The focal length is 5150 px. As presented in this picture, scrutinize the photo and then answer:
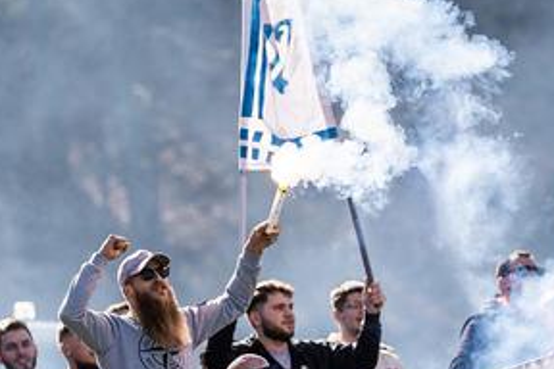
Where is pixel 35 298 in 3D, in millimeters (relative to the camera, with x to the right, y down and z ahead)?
(-2828, 1341, 60272)

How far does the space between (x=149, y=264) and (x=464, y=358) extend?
143 inches

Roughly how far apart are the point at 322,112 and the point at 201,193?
39203mm

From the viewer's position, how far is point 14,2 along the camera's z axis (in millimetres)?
61726

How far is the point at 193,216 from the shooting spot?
203 ft

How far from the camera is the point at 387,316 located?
56.8m

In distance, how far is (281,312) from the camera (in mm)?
20342

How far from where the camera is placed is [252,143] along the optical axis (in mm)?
22782

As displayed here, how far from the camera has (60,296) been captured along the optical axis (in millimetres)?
60835

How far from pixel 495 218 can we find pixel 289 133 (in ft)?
105

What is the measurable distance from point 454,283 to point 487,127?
3131 mm

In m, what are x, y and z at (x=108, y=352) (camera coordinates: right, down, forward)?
(-0.62, 0.62, 18.93)

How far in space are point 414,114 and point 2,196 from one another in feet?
73.2

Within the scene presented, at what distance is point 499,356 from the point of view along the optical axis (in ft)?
74.6

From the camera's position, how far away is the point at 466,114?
4679 cm

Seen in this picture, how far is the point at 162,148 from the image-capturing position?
61.4 metres

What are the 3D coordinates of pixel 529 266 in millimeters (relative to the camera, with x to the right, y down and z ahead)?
(1166, 377, 23719)

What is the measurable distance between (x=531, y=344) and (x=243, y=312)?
2.56 meters
